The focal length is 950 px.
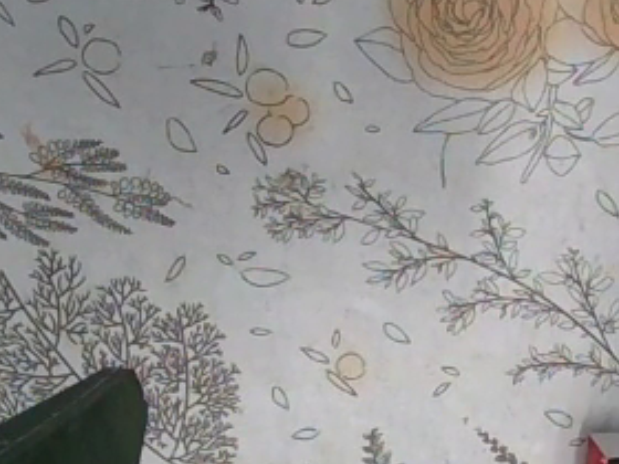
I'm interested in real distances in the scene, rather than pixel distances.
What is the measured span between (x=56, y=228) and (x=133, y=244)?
0.69 inches

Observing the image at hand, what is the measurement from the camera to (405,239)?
233mm

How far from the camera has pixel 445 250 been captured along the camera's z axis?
235 millimetres

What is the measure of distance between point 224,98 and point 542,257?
87mm

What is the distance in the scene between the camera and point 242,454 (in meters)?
0.245

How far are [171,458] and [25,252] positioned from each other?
6.2 cm

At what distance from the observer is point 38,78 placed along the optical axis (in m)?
0.220

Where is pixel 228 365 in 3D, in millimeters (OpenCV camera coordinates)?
(-19, 33, 239)

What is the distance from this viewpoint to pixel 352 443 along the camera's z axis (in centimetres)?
24.6

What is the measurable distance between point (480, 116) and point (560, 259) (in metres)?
0.043

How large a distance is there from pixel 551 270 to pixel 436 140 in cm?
4.5

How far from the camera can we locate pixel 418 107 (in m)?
0.225

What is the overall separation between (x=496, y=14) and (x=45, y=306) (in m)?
0.126

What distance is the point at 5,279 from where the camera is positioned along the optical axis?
230mm

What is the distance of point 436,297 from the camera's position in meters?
0.237

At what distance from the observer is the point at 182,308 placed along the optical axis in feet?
0.769

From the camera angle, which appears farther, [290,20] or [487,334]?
[487,334]

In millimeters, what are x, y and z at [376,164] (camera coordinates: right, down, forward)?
(17, -16, 228)

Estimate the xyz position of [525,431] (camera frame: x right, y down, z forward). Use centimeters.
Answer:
(5.8, 5.4, 24.9)
